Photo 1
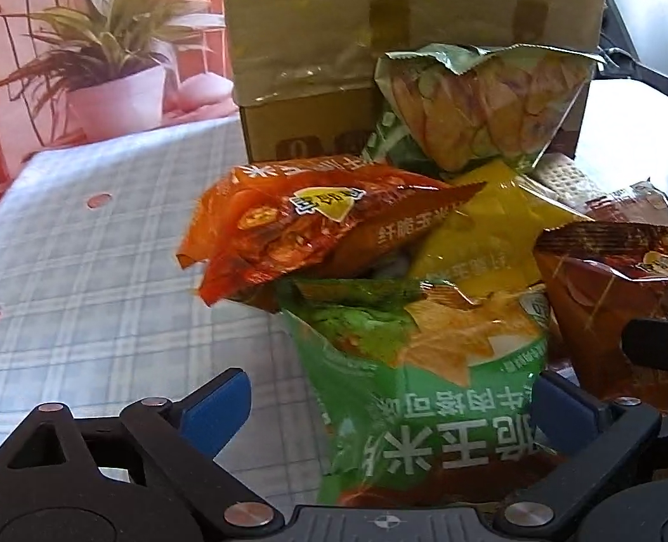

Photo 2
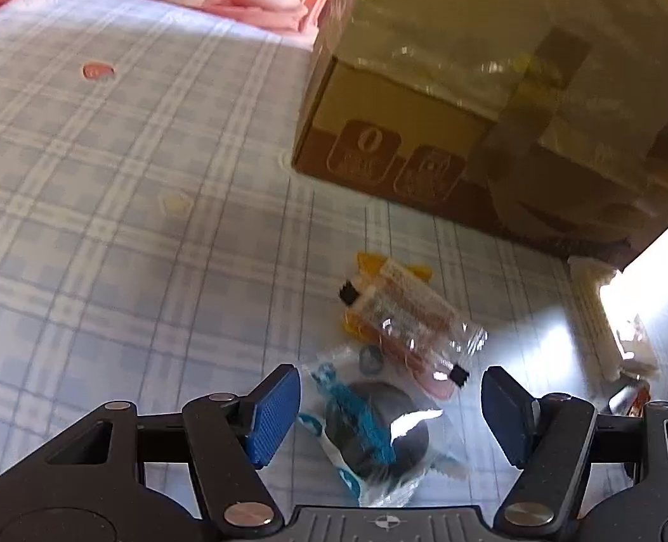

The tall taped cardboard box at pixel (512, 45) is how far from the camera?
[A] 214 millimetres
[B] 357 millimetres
[A]
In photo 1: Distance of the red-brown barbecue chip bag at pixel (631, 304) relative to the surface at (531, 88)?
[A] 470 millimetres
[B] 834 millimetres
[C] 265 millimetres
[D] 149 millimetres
[D]
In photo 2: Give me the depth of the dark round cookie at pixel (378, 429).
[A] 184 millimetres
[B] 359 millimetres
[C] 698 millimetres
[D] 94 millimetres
[A]
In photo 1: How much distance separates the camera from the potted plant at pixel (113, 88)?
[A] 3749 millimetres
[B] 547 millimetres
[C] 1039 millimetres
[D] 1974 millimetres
[B]
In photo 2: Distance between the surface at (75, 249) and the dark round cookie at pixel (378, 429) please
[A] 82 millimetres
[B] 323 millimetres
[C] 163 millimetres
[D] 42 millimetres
[C]
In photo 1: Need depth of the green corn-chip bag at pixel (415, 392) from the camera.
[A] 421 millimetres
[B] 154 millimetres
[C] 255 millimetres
[B]
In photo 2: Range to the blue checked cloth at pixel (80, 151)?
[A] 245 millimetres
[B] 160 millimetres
[A]
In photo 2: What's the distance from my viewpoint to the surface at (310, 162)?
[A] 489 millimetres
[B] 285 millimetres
[B]
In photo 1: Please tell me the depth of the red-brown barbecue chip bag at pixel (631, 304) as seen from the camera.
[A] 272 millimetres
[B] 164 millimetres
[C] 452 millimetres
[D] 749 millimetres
[B]
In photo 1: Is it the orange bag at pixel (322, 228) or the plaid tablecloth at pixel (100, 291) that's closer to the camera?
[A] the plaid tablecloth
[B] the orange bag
[B]
